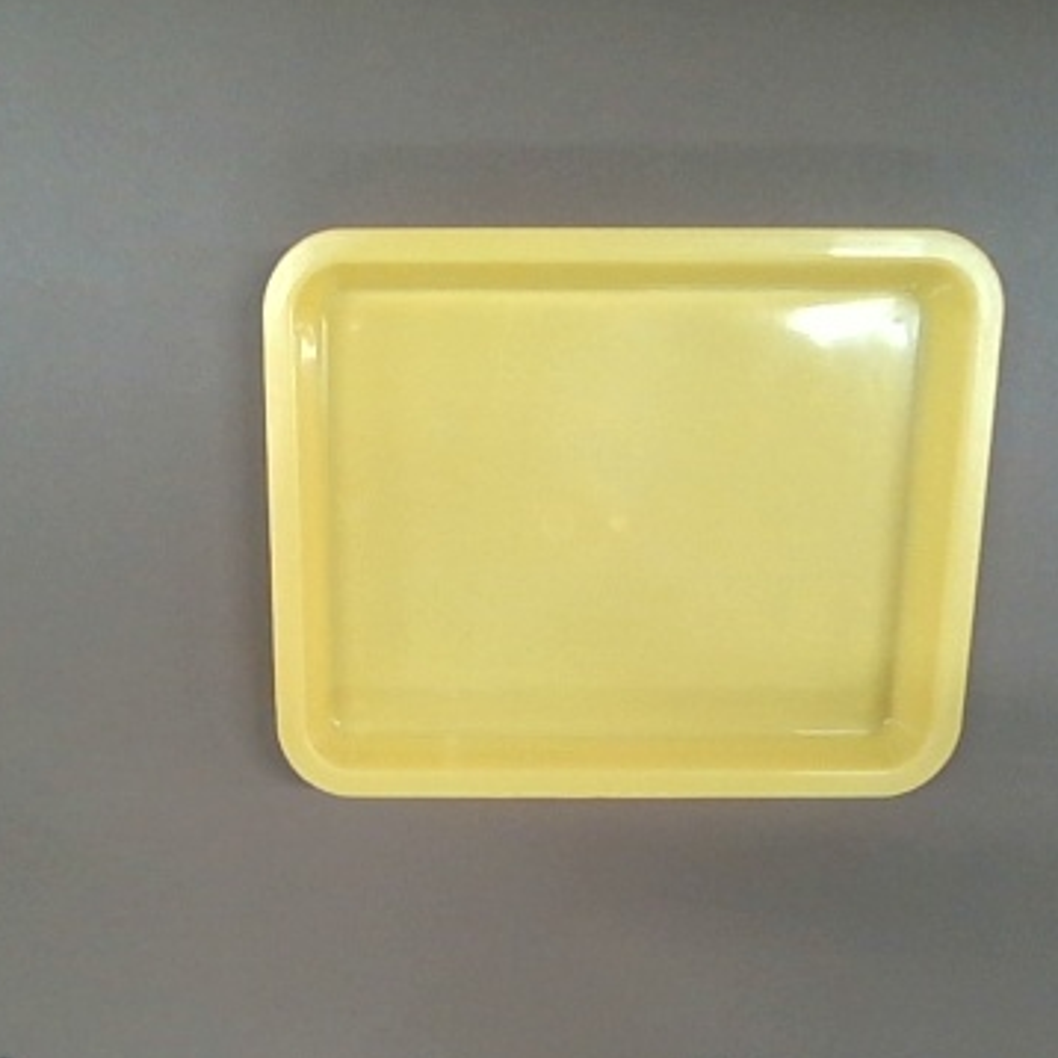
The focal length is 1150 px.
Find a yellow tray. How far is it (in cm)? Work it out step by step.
Pixel: (642, 258)
Edges: (270, 512), (982, 512)
Span in pixels = 982 − 270 = 712 px
Real span ≈ 33.4 cm
Depth = focal length × real span / span in pixels = 1150 × 33.4 / 712 = 53.9 cm
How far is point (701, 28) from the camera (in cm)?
51.0
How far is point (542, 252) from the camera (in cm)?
51.2
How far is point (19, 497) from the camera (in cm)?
56.1
